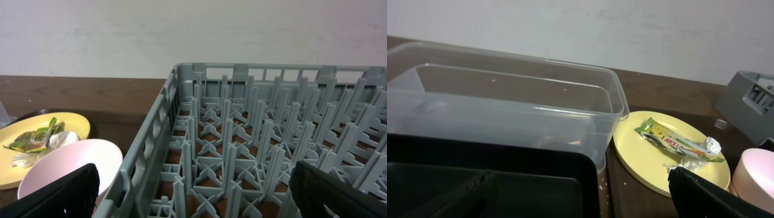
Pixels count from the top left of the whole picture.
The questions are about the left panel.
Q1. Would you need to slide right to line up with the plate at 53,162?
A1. no

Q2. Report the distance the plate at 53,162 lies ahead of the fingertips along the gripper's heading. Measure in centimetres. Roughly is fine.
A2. 14

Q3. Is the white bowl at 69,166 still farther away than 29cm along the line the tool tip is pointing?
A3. no

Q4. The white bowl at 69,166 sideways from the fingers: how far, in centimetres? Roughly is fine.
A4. left 18

